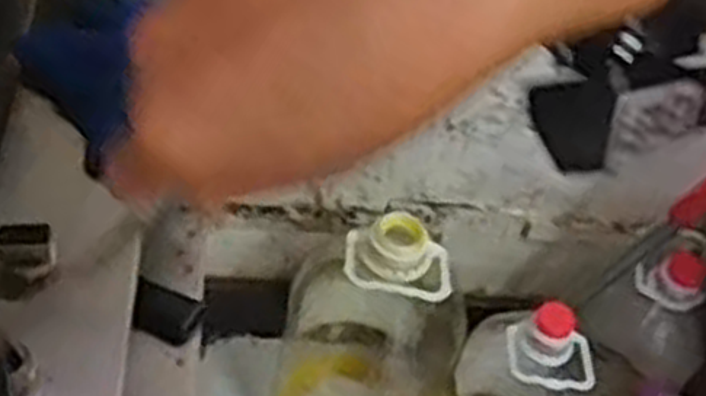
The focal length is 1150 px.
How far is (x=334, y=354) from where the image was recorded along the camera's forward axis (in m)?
1.618

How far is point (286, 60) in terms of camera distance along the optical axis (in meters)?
0.300

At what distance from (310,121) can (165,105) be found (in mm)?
41

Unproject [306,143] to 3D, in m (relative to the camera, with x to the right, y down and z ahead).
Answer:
(-0.013, -0.015, 0.305)

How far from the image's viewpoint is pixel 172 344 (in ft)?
3.044

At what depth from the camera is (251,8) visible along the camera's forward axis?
298 millimetres

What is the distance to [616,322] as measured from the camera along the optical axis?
1.446 meters

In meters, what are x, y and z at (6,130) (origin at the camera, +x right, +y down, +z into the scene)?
(-0.293, -0.057, 0.947)

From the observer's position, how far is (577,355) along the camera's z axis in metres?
1.359

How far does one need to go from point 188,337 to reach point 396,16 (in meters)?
0.664

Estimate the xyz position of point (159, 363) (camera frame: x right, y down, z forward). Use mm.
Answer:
(-151, 129, 897)

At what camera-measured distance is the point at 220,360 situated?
1625mm

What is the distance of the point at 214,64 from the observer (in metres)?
0.303

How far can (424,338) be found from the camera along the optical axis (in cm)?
139.3
